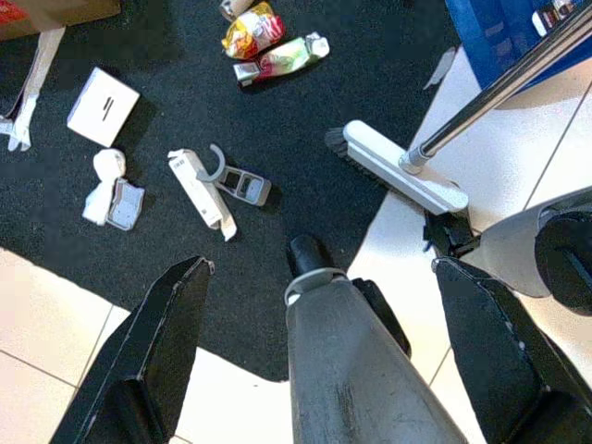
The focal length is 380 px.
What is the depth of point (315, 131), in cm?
63.4
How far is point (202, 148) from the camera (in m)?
0.637
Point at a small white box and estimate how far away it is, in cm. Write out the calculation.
Pixel: (103, 106)
Endpoints: (86, 138), (118, 80)
Apparent size = √((118 − 86)² + (138 − 80)²) = 66 px
True size ≈ 10.4 cm
Depth = focal length × true size ÷ apparent size = 380 × 10.4 ÷ 66 = 59.9 cm
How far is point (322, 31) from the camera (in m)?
0.620
